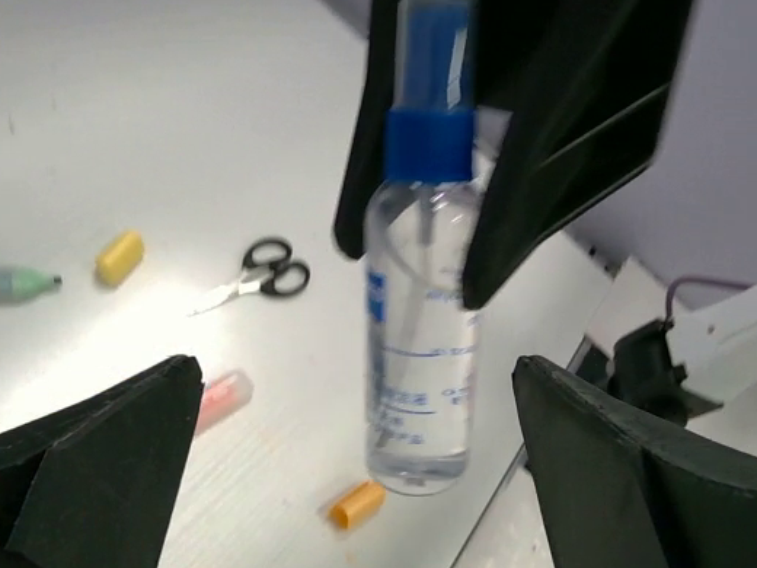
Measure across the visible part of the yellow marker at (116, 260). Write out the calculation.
Actual span ≈ 4.4 cm
Edges: (99, 278), (140, 237)
Span in the image = √((140 - 99)² + (278 - 237)²) = 58 px
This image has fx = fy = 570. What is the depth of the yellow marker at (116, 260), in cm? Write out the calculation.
Depth = focal length × actual span / span in the image = 570 × 4.4 / 58 = 43.2 cm
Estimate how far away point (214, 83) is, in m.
0.596
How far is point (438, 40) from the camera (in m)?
0.130
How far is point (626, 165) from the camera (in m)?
0.157
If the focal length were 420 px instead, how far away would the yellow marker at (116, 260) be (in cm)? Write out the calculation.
Depth = focal length × actual span / span in the image = 420 × 4.4 / 58 = 31.9 cm
